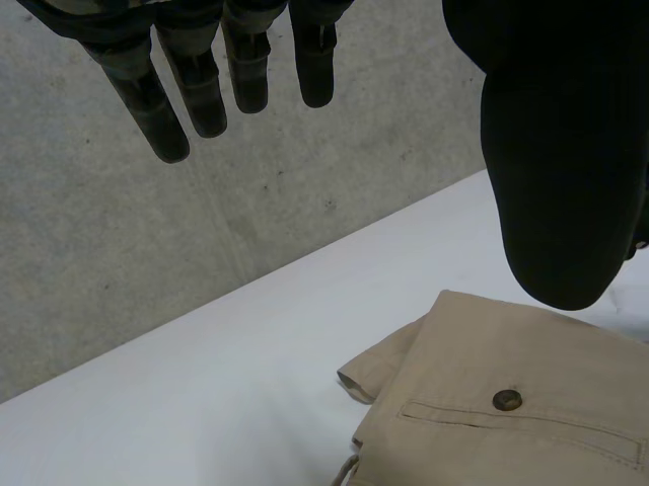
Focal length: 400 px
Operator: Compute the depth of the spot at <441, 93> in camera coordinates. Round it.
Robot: The spot at <441, 93> sits about 87 centimeters away.
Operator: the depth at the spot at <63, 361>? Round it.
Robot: The depth is 63 centimeters.
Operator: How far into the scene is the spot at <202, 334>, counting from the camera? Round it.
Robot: Depth: 59 centimeters.
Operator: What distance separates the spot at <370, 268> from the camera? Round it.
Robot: Maybe 62 centimeters.
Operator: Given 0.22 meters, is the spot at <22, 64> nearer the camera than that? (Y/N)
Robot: N
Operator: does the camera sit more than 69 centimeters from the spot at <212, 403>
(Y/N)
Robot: N
